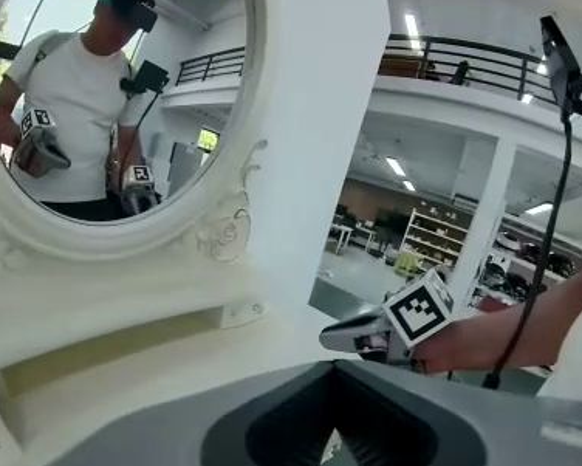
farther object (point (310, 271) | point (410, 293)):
point (310, 271)
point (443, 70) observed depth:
259.5 centimetres
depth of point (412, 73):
263.2 centimetres
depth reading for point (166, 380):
31.3 centimetres
